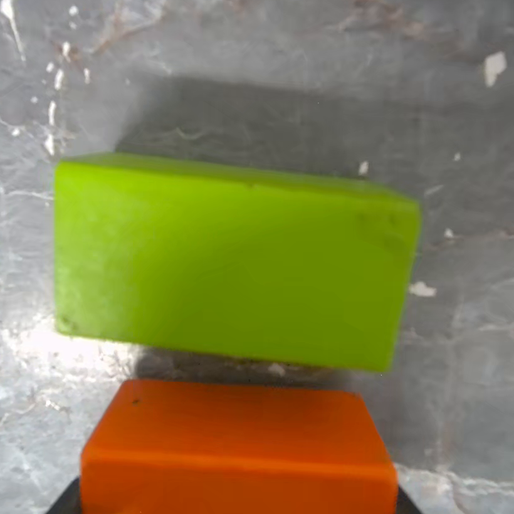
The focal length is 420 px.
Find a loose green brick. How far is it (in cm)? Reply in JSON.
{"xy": [235, 264], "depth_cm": 7.0}
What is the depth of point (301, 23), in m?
0.088
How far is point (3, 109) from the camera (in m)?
0.094
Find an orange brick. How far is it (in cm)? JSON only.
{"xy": [238, 493], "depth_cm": 8.1}
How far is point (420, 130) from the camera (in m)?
0.092
